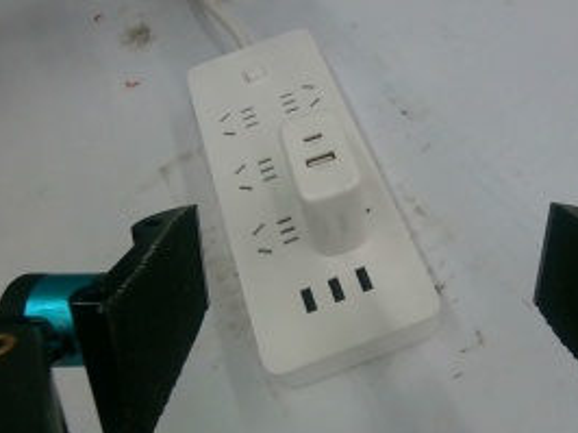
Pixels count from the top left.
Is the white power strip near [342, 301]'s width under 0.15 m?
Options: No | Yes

Yes

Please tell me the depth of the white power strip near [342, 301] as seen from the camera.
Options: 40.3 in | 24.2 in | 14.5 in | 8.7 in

8.7 in

